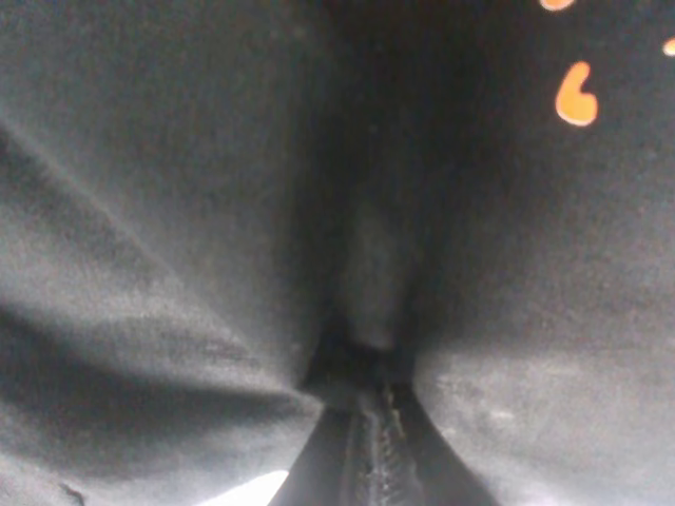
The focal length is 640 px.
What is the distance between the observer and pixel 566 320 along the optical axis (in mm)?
103

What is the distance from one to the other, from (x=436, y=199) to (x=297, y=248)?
2.2cm

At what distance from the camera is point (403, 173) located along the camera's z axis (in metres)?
0.090

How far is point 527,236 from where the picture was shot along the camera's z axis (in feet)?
0.309

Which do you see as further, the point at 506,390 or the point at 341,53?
the point at 506,390

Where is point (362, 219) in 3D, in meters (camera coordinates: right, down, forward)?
(0.004, -0.004, 0.095)

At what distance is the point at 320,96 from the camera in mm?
83

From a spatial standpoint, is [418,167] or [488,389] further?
[488,389]

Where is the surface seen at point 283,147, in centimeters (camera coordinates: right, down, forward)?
(-0.7, -1.4, 8.8)

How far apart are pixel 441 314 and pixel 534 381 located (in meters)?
0.023

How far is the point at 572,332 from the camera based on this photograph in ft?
0.342

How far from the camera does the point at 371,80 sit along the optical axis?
3.20 inches

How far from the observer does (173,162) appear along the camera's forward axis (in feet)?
0.296

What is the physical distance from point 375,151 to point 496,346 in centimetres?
4.0

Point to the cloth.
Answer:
(359,265)

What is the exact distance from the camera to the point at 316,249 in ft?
0.321

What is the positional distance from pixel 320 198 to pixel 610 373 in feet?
0.192

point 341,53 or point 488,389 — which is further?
point 488,389
